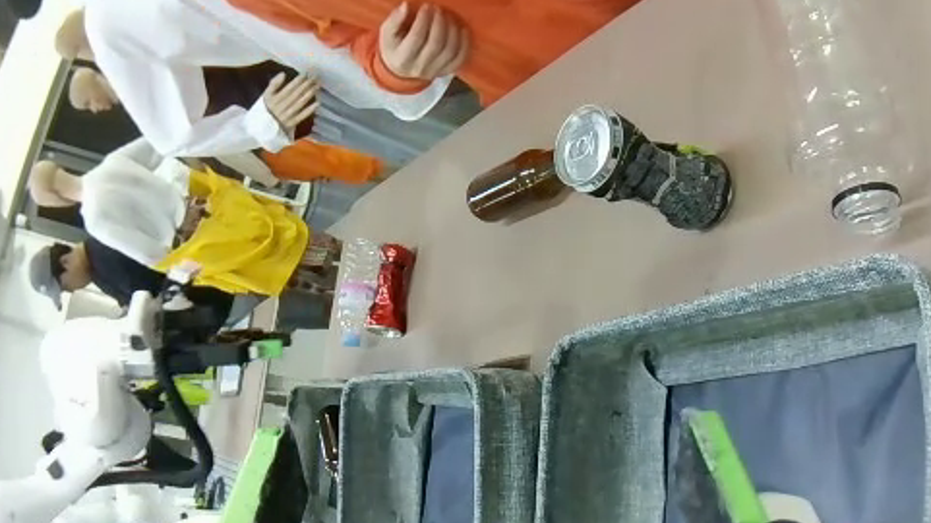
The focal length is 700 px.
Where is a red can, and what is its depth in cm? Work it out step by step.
Pixel: (391, 287)
Edge pixels: (385, 334), (396, 244)
Apparent size = sqrt((396 - 385)^2 + (334 - 244)^2) = 91 px
True size ≈ 12.7 cm
Depth = focal length * true size / apparent size = 700 * 12.7 / 91 = 97.7 cm
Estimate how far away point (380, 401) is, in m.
0.803
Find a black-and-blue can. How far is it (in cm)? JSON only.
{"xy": [645, 171], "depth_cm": 45.2}
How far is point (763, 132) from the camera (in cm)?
47.6
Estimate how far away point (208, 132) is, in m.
1.251
